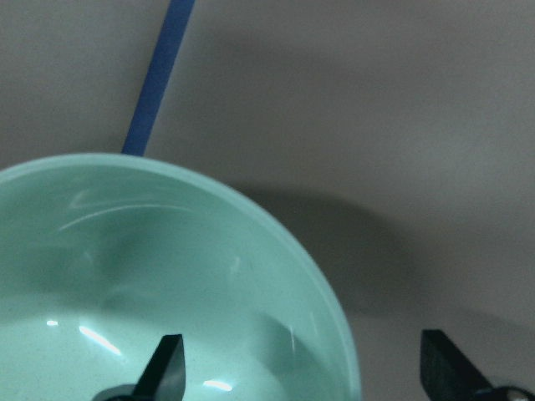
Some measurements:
Input: With depth held fixed, what translation aligns the gripper with the green bowl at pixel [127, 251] in m? Round it. Answer in a sentence.
Output: I'd say 0.08 meters to the left and 0.03 meters up.
Input: tcp to the green bowl along the approach axis, how far
(in m) Round it. Tell me briefly.
Output: 0.03 meters or so.
